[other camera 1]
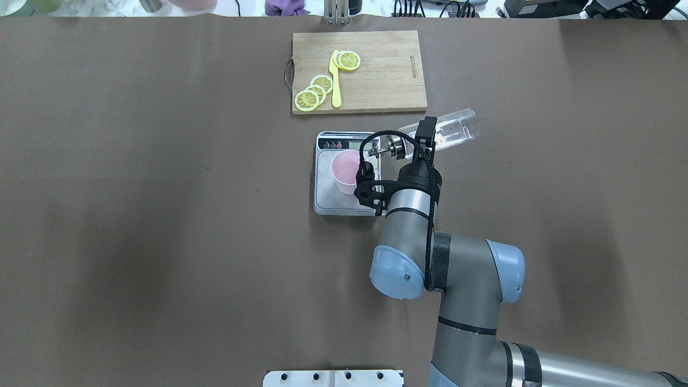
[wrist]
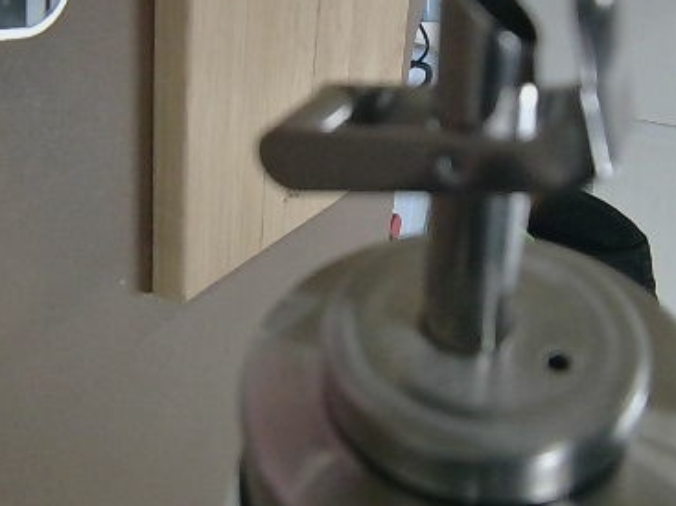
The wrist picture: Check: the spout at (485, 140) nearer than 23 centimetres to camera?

Yes

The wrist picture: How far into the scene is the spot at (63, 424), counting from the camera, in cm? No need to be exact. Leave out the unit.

33

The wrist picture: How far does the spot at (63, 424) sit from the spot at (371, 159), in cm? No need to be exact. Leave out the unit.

23

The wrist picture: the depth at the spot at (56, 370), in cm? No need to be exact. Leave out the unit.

32

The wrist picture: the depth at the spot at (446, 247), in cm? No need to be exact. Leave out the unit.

15

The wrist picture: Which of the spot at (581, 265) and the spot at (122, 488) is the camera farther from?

spot at (122, 488)

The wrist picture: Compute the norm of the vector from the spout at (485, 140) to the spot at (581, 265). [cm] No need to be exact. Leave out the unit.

5

